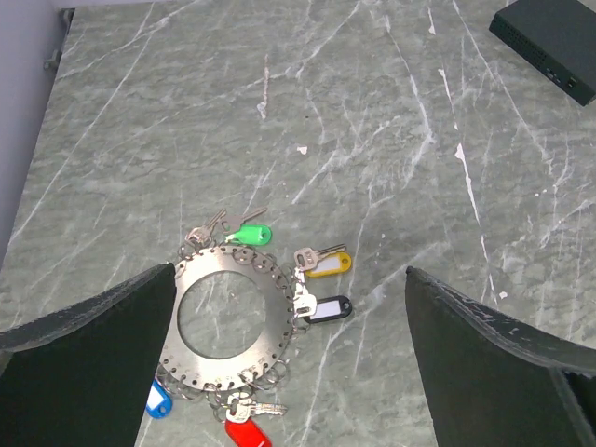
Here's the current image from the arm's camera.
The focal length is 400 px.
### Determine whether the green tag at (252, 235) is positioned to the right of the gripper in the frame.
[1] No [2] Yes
[1] No

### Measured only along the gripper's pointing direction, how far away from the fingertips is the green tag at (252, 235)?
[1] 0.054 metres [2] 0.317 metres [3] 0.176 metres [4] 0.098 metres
[3] 0.176 metres

